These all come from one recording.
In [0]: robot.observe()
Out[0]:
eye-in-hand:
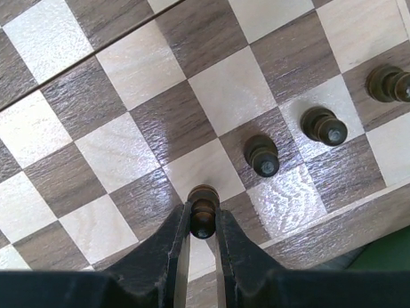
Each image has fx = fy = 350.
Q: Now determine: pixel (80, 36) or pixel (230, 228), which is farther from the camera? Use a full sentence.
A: Out of pixel (80, 36) and pixel (230, 228), the one further from the camera is pixel (80, 36).
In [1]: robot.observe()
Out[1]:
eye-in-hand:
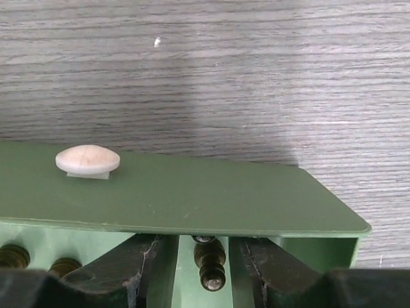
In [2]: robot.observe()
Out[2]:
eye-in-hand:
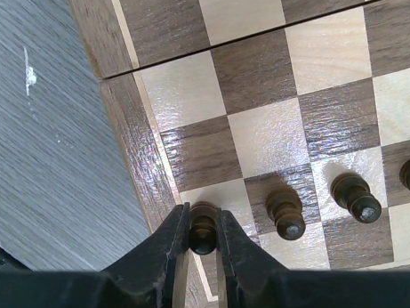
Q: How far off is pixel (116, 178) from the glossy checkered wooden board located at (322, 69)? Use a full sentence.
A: distance from the glossy checkered wooden board located at (322, 69) to pixel (116, 178) is roughly 0.117 metres
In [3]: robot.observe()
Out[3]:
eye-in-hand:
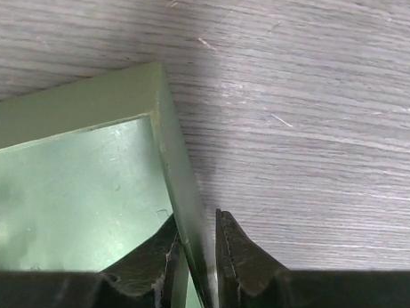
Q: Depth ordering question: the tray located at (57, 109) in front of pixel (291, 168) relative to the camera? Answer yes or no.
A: Yes
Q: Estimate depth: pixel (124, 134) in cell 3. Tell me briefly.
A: Pixel (124, 134) in cell 3 sits 0.145 metres from the camera.
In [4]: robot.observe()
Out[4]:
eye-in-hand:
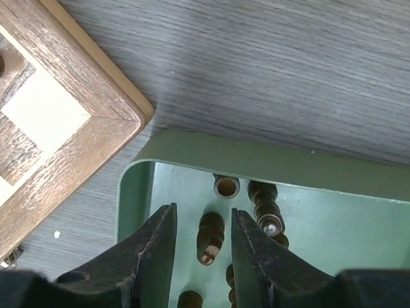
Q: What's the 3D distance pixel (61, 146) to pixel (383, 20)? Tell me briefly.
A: Pixel (61, 146) and pixel (383, 20) are 0.179 metres apart.
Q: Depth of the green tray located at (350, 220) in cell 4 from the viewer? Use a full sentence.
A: The estimated depth of the green tray located at (350, 220) in cell 4 from the camera is 0.217 metres.
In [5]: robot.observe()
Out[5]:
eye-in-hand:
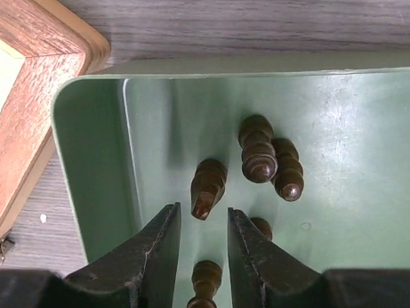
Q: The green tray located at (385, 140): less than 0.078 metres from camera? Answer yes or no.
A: No
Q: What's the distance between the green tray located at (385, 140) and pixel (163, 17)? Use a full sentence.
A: The Euclidean distance from the green tray located at (385, 140) to pixel (163, 17) measures 0.119 metres.
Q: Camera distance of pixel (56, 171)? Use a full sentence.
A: Seen from the camera, pixel (56, 171) lies at a depth of 0.191 metres.
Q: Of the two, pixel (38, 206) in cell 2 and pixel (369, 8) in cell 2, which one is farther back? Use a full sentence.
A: For pixel (38, 206) in cell 2 versus pixel (369, 8) in cell 2, the deeper object is pixel (38, 206) in cell 2.
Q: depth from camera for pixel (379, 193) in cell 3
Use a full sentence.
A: Looking through the camera, pixel (379, 193) in cell 3 is about 0.179 metres away.
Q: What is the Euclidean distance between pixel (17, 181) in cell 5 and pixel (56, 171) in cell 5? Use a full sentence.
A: The distance of pixel (17, 181) in cell 5 from pixel (56, 171) in cell 5 is about 0.026 metres.
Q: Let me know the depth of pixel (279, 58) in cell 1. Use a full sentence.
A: From the lens, pixel (279, 58) in cell 1 is about 0.152 metres away.
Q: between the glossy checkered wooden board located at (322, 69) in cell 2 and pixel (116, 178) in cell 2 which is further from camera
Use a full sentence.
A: Of the glossy checkered wooden board located at (322, 69) in cell 2 and pixel (116, 178) in cell 2, the one with the larger depth is pixel (116, 178) in cell 2.
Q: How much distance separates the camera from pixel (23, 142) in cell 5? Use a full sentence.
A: Looking through the camera, pixel (23, 142) in cell 5 is about 0.159 metres away.
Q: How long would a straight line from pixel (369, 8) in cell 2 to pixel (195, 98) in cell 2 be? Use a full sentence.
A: Between pixel (369, 8) in cell 2 and pixel (195, 98) in cell 2, the distance is 0.076 metres.
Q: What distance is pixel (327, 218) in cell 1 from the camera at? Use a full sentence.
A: Relative to the camera, pixel (327, 218) in cell 1 sits at a depth of 0.108 metres.
